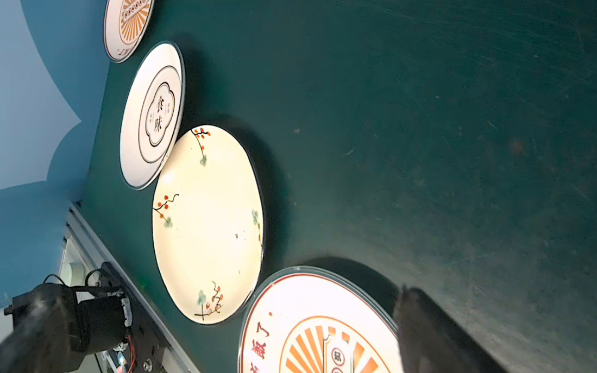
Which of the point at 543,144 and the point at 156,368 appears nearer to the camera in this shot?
the point at 543,144

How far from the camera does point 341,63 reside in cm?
32.0

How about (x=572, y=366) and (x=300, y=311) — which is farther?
(x=300, y=311)

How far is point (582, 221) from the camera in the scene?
0.236 meters

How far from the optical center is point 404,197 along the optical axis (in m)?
0.289

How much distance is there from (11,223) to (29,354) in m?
0.766

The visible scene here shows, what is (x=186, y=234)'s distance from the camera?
17.46 inches

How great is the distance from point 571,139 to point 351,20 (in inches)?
6.54

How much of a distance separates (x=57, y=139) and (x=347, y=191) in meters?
0.629

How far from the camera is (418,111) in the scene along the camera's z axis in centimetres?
28.0

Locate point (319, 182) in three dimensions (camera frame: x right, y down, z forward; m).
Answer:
(0.016, -0.006, 0.335)

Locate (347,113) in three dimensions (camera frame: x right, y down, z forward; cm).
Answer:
(3.9, -5.9, 31.6)

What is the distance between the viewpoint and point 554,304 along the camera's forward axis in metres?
0.246

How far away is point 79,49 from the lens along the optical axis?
629 mm

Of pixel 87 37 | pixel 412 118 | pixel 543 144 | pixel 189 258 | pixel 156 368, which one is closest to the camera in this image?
pixel 543 144

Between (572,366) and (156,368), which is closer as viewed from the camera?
(572,366)

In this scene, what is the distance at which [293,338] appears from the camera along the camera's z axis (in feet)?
1.143

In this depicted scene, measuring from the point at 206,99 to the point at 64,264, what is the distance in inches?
20.97

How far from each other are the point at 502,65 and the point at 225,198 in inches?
10.63

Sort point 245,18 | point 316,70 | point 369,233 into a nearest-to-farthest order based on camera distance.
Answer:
point 369,233
point 316,70
point 245,18

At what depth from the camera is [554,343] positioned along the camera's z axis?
0.247 m

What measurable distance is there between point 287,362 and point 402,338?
0.872ft

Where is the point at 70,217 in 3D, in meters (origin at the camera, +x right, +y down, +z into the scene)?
(-0.484, 0.067, 0.723)
